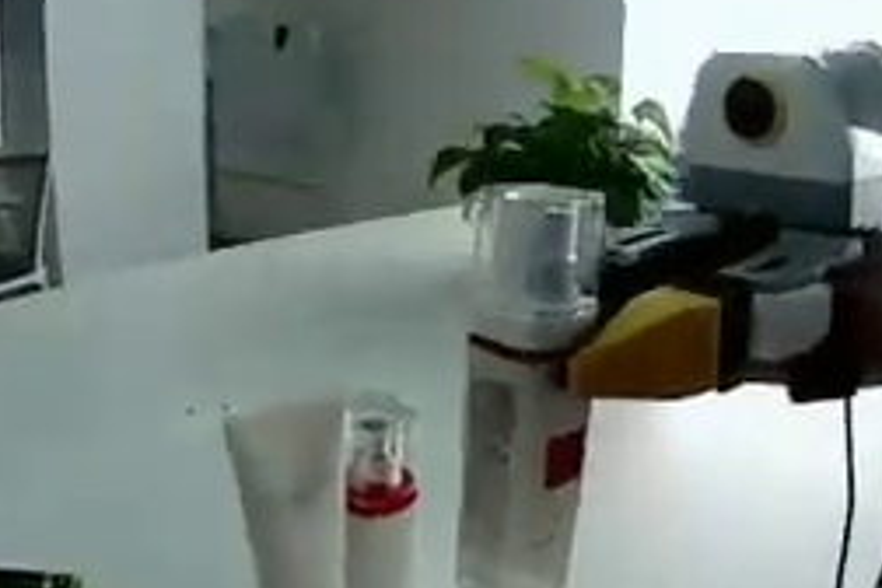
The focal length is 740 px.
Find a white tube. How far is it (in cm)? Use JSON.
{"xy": [285, 449], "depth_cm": 32.5}
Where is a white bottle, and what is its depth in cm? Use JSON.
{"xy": [540, 236], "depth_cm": 17.8}
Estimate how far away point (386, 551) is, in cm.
37.6
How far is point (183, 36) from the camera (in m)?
2.79
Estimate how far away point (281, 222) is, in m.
3.75
